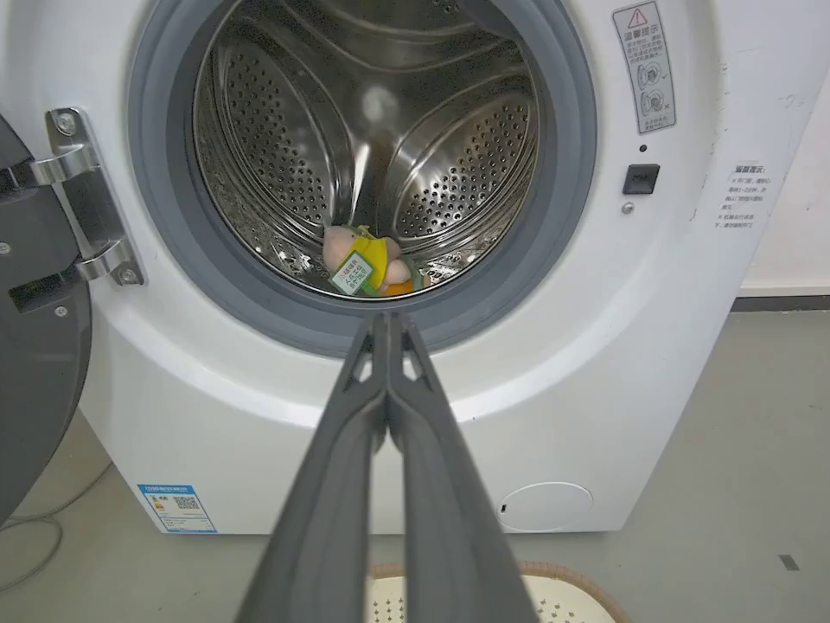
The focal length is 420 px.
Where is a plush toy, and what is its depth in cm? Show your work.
Pixel: (367, 265)
Edges: (324, 260), (407, 260)
Span in pixels = 407 - 324 = 83 px
Physical span ~ 10.4 cm
Depth = focal length * physical span / span in pixels = 420 * 10.4 / 83 = 52.6 cm
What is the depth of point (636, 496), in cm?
49.4
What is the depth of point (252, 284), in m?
0.404
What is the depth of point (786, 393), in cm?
74.9
